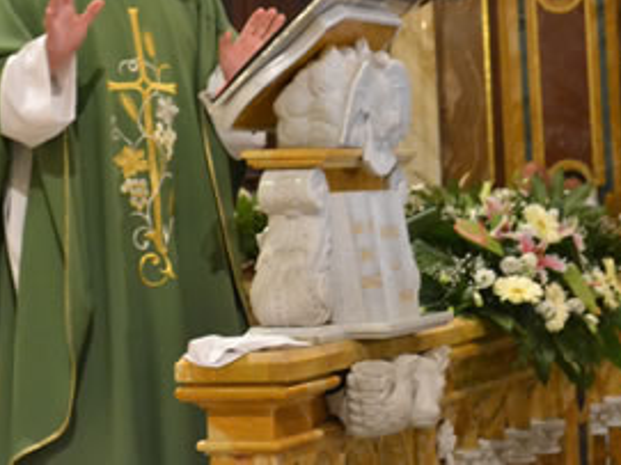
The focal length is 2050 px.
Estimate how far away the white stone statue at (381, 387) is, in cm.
381.4
